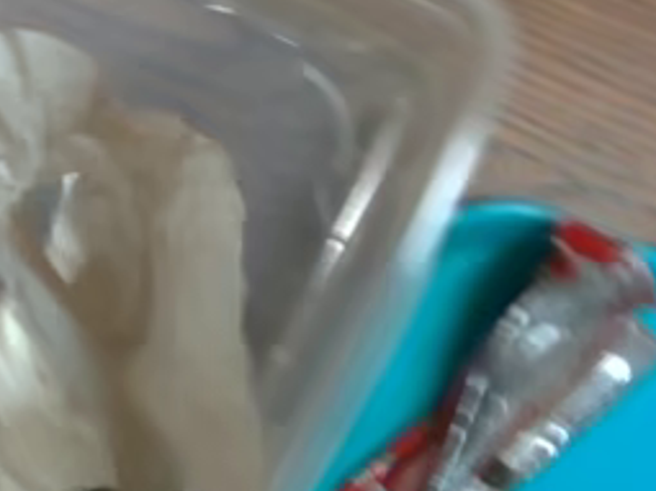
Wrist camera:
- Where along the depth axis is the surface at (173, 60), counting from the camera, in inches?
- About 11.8 in
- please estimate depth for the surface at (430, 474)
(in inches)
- About 11.3 in
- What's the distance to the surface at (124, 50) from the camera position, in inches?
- About 11.8 in
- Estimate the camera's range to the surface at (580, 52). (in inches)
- About 12.3 in
